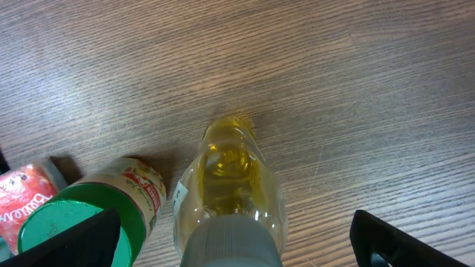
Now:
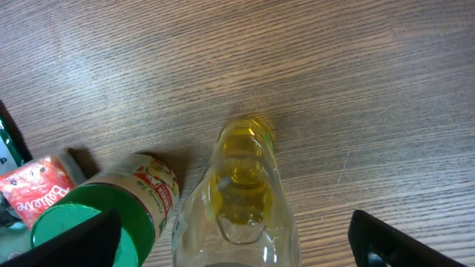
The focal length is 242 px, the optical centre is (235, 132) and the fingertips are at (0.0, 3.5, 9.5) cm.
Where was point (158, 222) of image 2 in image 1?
[148, 220]
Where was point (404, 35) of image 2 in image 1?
[360, 40]
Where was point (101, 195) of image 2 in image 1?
[92, 192]
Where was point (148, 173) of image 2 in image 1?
[136, 173]
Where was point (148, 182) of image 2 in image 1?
[136, 181]
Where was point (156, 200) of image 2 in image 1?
[146, 198]
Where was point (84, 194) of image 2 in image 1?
[76, 191]
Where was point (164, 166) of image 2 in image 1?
[151, 168]
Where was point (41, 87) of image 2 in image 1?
[21, 95]
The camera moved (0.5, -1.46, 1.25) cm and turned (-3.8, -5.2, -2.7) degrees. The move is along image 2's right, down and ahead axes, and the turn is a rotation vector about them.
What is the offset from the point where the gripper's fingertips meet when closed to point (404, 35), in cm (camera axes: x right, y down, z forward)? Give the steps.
In image 1: (360, 40)
Lens distortion: small
Without the rotation = (360, 40) rotated by (3.8, 5.2, 2.7) degrees = (398, 22)
Parallax in y = 22 - 35 = -13 px
Pixels from centre = 22 - 132 = -110 px
Depth = (focal length * move down - pixels from centre * move ahead) / parallax = (242 * (-1.46) - (-110) * 1.25) / (-13) = (-353.32 - (-137.5)) / (-13) = -215.82 / (-13) = 16.6 cm
Right of the camera: about 11.8 cm
Down from the camera: about -6.7 cm
Offset = (right, down, depth) - fingertips = (11.8, -6.7, 16.6) - (0.0, 3.5, 9.5) = (11.8, -10.2, 7.1) cm
Between the fingers? no
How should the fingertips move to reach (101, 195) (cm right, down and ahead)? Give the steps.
In image 1: (92, 192)
Lens distortion: small
Without the rotation = (92, 192) rotated by (3.8, 5.2, 2.7) degrees = (120, 167)
Parallax in y = 167 - 195 = -28 px
Pixels from centre = 167 - 132 = 35 px
Depth = (focal length * move down - pixels from centre * move ahead) / parallax = (242 * (-1.46) - 35 * 1.25) / (-28) = (-353.32 - 43.75) / (-28) = -397.07 / (-28) = 14.2 cm
Right of the camera = (x - centre x) * depth / focal length = (101 - 235) * 14.2 / 242 = -7.9 cm
Down from the camera = (y - centre y) * depth / focal length = (195 - 132) * 14.2 / 242 = 3.7 cm
Offset = (right, down, depth) - fingertips = (-7.9, 3.7, 14.2) - (0.0, 3.5, 9.5) = (-7.9, 0.2, 4.7) cm
Between the fingers? no
